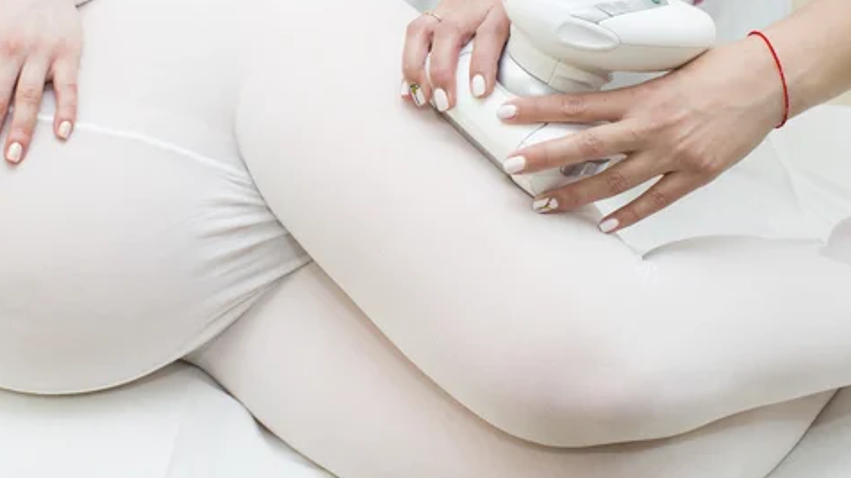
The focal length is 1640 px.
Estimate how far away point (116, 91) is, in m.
1.070
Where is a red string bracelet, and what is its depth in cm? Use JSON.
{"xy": [780, 72], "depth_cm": 102.5}
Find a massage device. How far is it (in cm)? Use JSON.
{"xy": [602, 13], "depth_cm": 94.2}
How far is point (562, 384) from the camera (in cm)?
93.7
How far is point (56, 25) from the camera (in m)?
1.098
